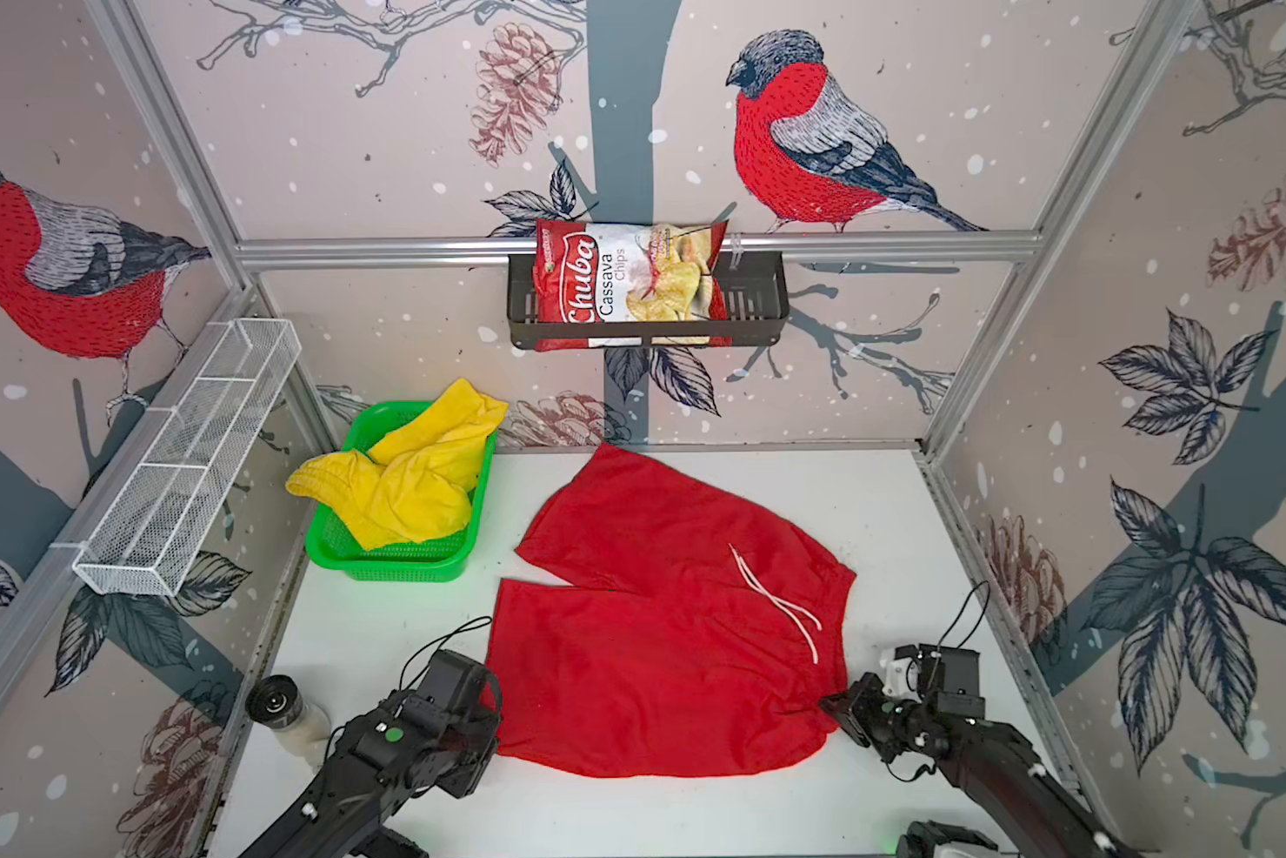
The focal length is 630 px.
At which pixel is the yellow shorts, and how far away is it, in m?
(416, 480), 1.061 m
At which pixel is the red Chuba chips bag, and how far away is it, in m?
(583, 271), 0.890 m
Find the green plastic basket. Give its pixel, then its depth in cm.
(330, 545), 102.0 cm
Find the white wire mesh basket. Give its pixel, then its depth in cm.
(246, 359), 93.1 cm
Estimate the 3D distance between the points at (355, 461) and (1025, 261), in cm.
109.6
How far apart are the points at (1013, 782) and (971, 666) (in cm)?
16.8
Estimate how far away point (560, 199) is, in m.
0.927
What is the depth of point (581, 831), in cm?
80.6
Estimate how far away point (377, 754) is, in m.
0.563
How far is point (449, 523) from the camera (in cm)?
107.4
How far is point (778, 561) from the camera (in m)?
1.053
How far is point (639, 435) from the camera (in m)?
1.257
